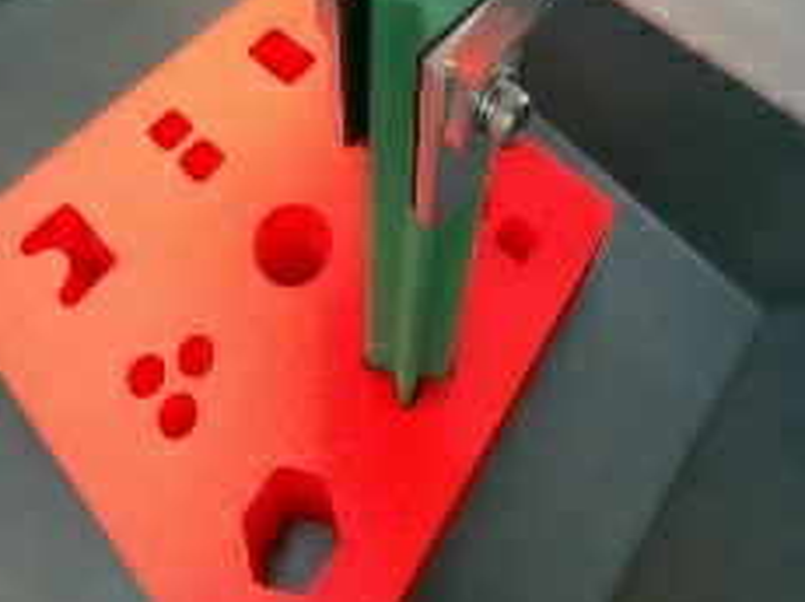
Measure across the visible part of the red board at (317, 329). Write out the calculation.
True size ~ 22.8 cm
Edges: (125, 94), (457, 501)
Size in pixels = sqrt((457 - 125)**2 + (501 - 94)**2) = 525 px
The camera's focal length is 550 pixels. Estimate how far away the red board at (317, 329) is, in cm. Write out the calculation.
Distance from the camera = focal length * true size / size in pixels = 550 * 22.8 / 525 = 23.9 cm
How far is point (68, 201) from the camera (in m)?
0.258
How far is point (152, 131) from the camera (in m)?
0.283
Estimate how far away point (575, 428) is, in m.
0.268
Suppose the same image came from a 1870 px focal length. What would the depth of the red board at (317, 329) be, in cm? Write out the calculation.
Distance from the camera = focal length * true size / size in pixels = 1870 * 22.8 / 525 = 81.2 cm
